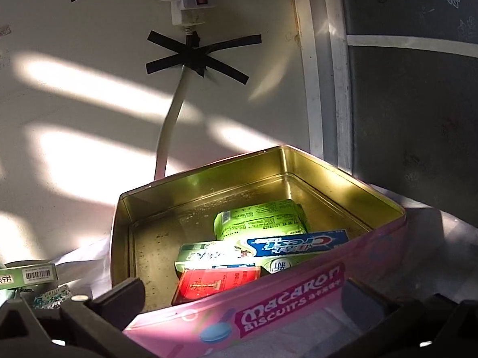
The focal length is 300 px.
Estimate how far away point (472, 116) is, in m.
0.38
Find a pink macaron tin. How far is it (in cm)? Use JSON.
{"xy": [290, 294], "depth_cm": 25.5}
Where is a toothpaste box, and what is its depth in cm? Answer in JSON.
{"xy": [298, 245], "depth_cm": 32.9}
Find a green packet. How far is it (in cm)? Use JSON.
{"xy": [261, 223], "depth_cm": 39.1}
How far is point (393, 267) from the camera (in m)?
0.30
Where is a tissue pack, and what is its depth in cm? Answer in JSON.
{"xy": [52, 296], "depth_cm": 32.3}
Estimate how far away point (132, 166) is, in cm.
48.8
